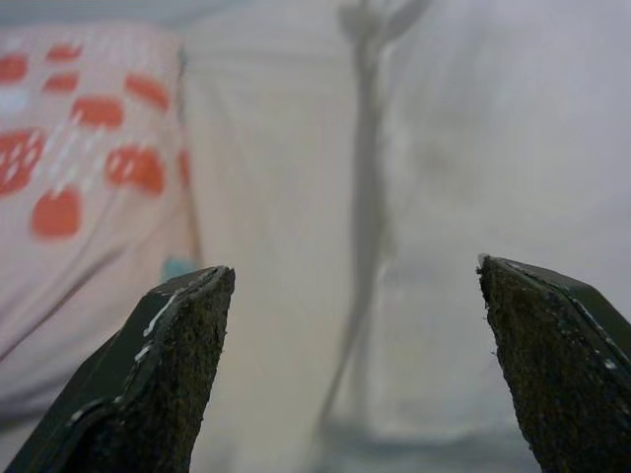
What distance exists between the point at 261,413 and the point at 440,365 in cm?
18.6

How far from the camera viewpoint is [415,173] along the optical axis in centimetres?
27.0

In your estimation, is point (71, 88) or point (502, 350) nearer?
point (502, 350)

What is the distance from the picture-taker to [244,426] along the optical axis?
340mm

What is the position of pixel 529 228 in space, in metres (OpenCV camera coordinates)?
(0.113, -0.006, 0.216)

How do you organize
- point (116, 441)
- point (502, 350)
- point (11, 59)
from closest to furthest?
point (116, 441)
point (502, 350)
point (11, 59)

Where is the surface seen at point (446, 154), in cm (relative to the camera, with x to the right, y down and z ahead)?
(8.2, -5.5, 26.1)

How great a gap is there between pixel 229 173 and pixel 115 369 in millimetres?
470

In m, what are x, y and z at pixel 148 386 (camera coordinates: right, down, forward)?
(-0.026, 0.023, 0.062)

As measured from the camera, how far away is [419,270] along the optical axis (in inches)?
9.38

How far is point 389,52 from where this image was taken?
37.9 centimetres

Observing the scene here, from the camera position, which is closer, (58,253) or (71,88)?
(58,253)

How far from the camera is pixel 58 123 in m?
0.42

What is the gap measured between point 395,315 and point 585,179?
128 millimetres

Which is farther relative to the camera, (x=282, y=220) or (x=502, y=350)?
(x=282, y=220)

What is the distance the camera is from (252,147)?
533mm

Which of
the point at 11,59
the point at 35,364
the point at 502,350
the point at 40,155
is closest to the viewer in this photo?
the point at 502,350

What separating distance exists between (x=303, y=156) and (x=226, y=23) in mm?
494

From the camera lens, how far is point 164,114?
52.3 cm

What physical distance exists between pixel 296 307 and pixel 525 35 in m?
0.28

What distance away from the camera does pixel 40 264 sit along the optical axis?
33.2cm

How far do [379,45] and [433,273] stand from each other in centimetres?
30.3

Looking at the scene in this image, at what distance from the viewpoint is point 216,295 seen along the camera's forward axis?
0.10 metres
